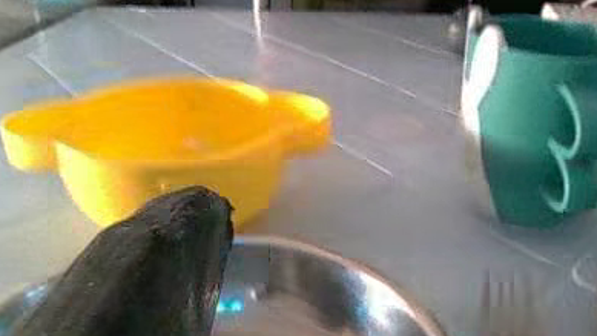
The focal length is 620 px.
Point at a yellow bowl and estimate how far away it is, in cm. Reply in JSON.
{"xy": [123, 144], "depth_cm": 32.0}
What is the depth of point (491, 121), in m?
0.29
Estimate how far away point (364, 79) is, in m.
0.53
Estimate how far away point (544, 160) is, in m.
0.28
